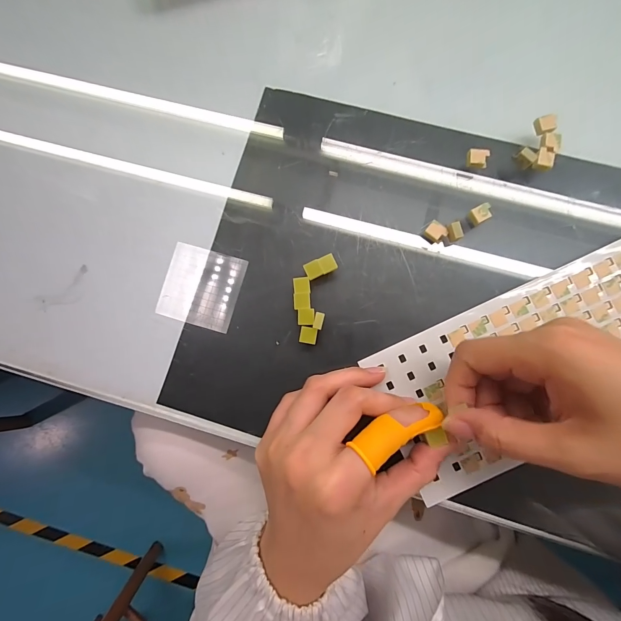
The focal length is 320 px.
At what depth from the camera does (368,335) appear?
0.681ft

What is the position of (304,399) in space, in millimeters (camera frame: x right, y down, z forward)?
(-3, 50, 178)

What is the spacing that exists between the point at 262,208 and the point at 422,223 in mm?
501

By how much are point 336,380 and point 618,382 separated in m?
0.120

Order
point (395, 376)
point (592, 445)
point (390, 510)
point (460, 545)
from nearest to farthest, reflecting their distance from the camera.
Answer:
1. point (592, 445)
2. point (390, 510)
3. point (395, 376)
4. point (460, 545)

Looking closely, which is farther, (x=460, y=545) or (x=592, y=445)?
(x=460, y=545)

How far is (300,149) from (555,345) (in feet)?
3.099

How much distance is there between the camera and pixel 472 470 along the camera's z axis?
0.193 metres

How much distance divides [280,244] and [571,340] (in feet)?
2.712

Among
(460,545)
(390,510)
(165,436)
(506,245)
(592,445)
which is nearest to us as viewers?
(592,445)

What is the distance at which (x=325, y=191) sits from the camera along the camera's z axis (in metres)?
0.992

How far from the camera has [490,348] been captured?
15.4 cm

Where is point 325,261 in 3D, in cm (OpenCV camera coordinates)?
(1.0, -3.2, 20.7)

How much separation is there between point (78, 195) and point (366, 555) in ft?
3.977

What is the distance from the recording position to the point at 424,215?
0.988 m

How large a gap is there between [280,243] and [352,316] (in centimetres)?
73.6

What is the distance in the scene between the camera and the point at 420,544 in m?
0.279

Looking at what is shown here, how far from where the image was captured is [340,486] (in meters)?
0.147

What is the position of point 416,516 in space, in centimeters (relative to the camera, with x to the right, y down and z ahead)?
(9.5, 18.4, 28.4)

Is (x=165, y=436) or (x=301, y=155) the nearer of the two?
(x=165, y=436)

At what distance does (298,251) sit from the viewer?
0.914m

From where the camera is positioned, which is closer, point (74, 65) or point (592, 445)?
point (592, 445)

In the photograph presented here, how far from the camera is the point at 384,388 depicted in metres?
0.201
